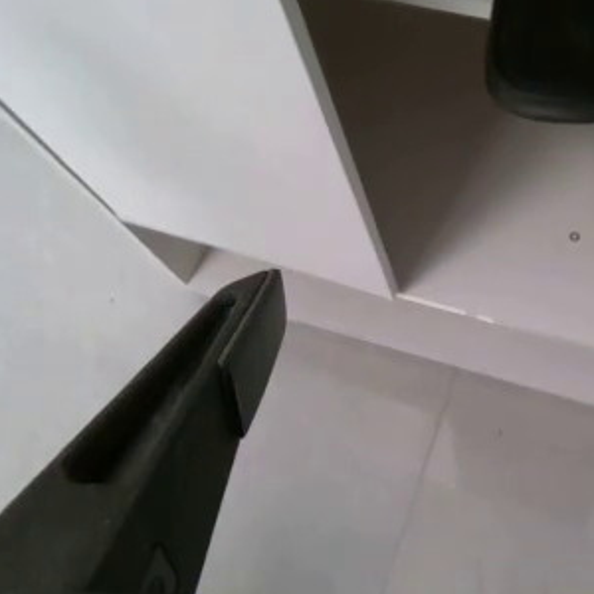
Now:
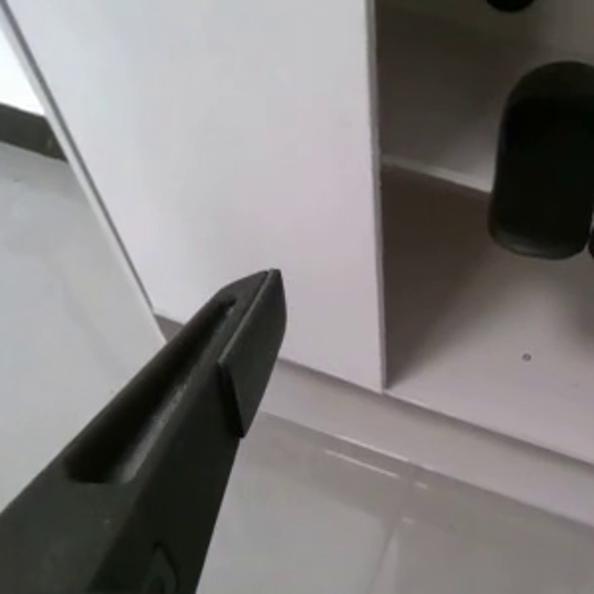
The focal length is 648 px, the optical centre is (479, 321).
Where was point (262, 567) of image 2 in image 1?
[294, 488]
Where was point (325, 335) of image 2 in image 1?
[310, 237]
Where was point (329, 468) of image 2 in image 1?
[357, 373]
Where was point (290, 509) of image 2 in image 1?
[318, 423]
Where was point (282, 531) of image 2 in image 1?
[312, 448]
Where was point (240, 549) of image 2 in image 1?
[270, 470]
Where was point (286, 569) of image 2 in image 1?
[320, 489]
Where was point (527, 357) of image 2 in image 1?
[575, 236]
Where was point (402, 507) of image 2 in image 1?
[443, 414]
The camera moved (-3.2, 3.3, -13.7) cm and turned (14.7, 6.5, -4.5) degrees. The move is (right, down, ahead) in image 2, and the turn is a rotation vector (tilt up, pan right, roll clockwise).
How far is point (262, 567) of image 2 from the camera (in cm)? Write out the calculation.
In image 1: (294, 488)
Lens distortion: small
Without the rotation = (294, 488) rotated by (-14.7, -6.5, 4.5) degrees = (164, 673)
Parallax in y = 673 - 567 = 106 px
Pixels from centre = 673 - 321 = 352 px
Depth = (focal length · move down - pixels from centre · move ahead) / parallax = (648 · 3.3 - 352 · (-13.7)) / 106 = (2138.4 - (-4822.4)) / 106 = 6960.8 / 106 = 65.7 cm
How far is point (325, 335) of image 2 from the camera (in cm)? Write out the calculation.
In image 1: (310, 237)
Lens distortion: small
Without the rotation = (310, 237) rotated by (-14.7, -6.5, 4.5) degrees = (230, 388)
Parallax in x = 230 - 325 = -95 px
Pixels from centre = 230 - 479 = -249 px
Depth = (focal length · move right - pixels from centre · move ahead) / parallax = (648 · (-3.2) - (-249) · (-13.7)) / (-95) = (-2073.6 - 3411.3) / (-95) = -5484.9 / (-95) = 57.7 cm
